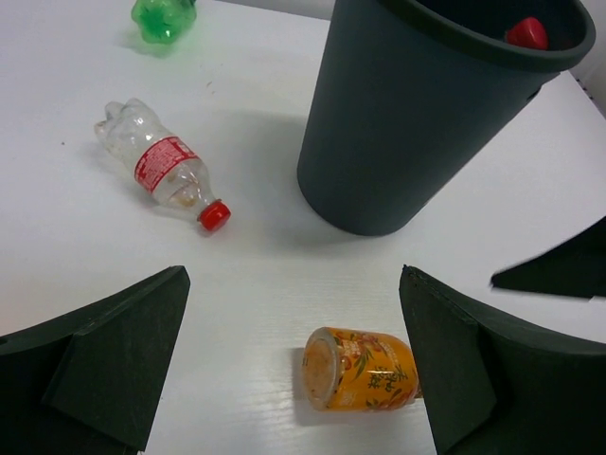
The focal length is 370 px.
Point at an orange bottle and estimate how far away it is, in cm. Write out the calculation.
Location: (356, 370)
Opposite edges: (360, 332), (360, 409)
Apparent size = 409 - 332 = 77 px
Actual size ≈ 5.7 cm
Depth = focal length × actual size / apparent size = 370 × 5.7 / 77 = 27.4 cm
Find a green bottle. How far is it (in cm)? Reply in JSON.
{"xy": [163, 19], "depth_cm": 46.3}
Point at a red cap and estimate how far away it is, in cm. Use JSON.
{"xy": [528, 33], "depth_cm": 28.1}
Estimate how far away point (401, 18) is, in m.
0.219
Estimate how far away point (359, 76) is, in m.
0.272
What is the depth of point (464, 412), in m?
0.090
